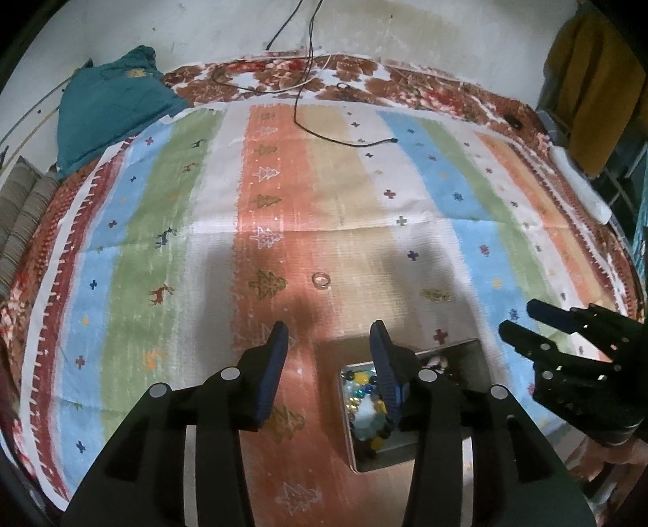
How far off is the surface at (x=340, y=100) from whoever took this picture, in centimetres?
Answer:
It's roughly 56.4 cm from the lens.
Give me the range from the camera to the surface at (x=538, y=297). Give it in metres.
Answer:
It's about 0.316 m away.
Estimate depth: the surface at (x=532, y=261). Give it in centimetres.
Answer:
35.7 cm, roughly.
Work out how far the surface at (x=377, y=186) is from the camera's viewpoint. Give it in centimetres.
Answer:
Its depth is about 38.4 cm.
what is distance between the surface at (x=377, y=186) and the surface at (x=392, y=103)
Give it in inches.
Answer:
It comes to 16.7 in.
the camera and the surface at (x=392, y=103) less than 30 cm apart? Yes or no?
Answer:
no
